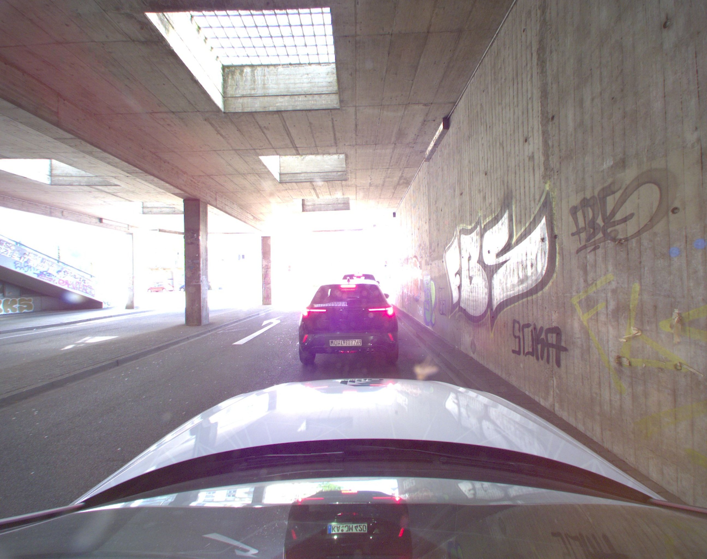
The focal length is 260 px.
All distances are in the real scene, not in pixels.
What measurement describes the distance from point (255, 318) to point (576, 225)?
10.5 m

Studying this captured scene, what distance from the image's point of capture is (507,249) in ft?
11.8

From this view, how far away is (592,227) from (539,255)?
681 mm

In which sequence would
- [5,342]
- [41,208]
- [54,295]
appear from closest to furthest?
[5,342] < [41,208] < [54,295]

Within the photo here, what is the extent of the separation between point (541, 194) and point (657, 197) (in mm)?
1172

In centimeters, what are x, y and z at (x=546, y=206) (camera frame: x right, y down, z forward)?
(201, -76, 283)

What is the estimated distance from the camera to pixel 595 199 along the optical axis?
7.44 feet

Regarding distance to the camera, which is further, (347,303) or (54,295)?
(54,295)

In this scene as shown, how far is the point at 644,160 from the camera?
188 cm

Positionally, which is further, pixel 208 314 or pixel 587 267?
pixel 208 314

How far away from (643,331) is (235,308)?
51.2 ft

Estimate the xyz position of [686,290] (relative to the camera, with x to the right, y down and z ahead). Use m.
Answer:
(2.06, 0.08, 1.66)

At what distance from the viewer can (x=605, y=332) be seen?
2198 millimetres

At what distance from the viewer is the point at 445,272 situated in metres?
6.21

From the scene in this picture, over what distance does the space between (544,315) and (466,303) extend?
2086 mm

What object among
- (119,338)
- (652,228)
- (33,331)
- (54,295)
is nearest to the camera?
(652,228)

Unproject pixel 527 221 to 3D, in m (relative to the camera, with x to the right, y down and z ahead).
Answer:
(2.01, -0.66, 3.15)

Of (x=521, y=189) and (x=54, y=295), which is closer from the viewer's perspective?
(x=521, y=189)

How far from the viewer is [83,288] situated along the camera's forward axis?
14539 mm

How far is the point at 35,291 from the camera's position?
45.3 feet

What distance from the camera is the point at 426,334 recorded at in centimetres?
673

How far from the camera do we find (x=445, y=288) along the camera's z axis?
6.23 meters

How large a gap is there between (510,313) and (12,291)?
69.2 ft
